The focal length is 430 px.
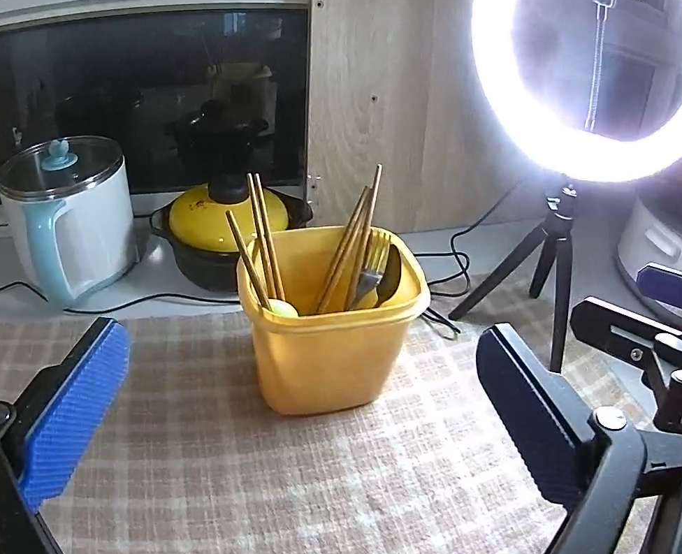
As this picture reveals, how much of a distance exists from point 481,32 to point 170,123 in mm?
454

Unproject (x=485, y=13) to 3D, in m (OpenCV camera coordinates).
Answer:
(0.130, -0.217, 0.303)

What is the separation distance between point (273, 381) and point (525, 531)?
25.9cm

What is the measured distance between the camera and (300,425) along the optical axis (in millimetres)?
378

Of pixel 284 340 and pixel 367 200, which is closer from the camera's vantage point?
pixel 284 340

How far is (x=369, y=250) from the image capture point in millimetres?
398

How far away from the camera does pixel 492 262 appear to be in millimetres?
617

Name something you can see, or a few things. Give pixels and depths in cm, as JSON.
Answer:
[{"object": "tabletop", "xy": [298, 497], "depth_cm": 32.2}, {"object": "yellow holder", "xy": [332, 322], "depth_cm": 29.7}]

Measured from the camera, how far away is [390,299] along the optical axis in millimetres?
379

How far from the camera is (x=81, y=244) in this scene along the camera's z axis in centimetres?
41.4

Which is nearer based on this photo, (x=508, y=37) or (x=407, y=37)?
(x=508, y=37)

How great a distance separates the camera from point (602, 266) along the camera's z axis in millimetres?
627

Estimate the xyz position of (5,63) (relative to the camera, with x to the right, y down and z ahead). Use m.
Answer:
(-0.476, -0.285, 0.418)

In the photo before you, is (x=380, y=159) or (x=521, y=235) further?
(x=521, y=235)

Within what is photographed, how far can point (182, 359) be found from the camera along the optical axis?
0.416 m

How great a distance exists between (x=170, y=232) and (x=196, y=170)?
20.5 centimetres

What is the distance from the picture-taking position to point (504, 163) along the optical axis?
64.8 cm

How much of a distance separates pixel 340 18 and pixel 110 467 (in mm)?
545
